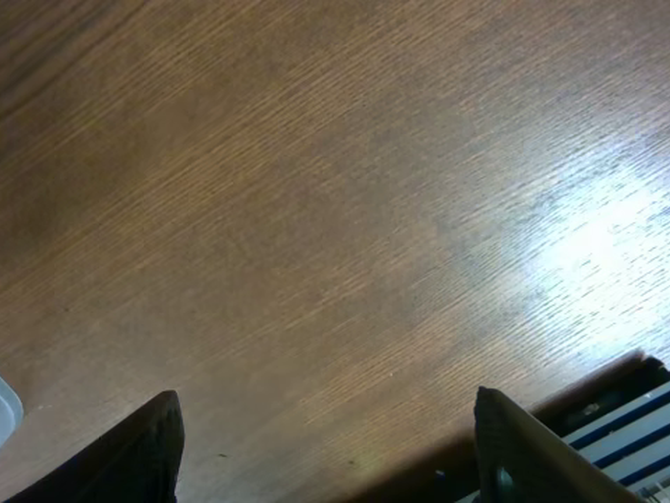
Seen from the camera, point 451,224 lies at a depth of 25.2 centimeters.
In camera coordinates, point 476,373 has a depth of 27.5 centimeters.
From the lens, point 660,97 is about 24.0 centimeters away.
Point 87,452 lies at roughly 6.7 centimeters from the camera.
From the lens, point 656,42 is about 23.4 centimeters away.
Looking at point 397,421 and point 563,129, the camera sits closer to point 563,129.
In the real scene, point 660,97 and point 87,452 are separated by 29.2 centimeters, point to point.
